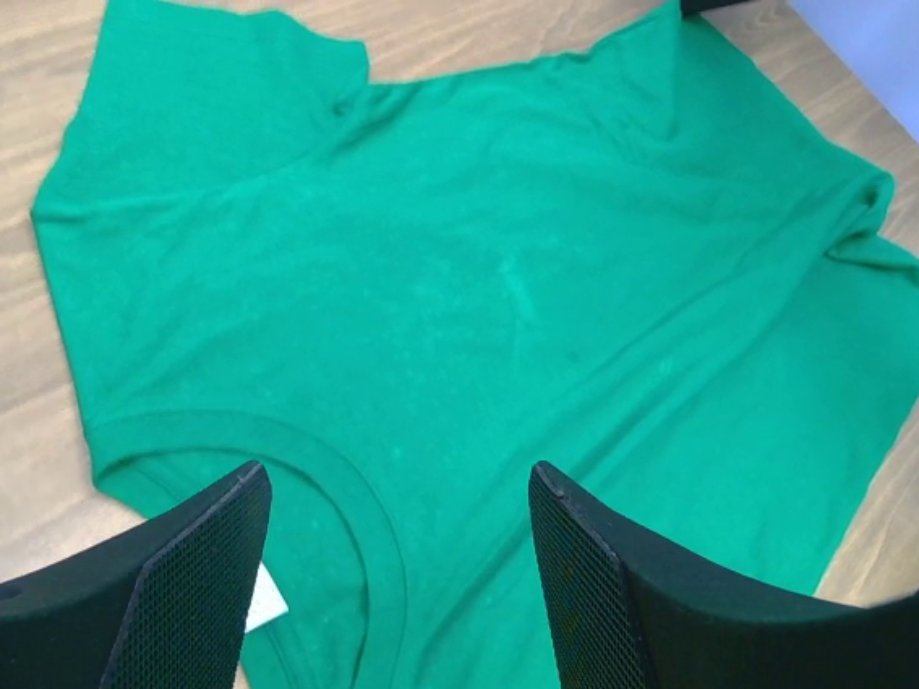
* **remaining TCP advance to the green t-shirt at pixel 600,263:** 26 cm
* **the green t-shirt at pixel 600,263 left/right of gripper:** right
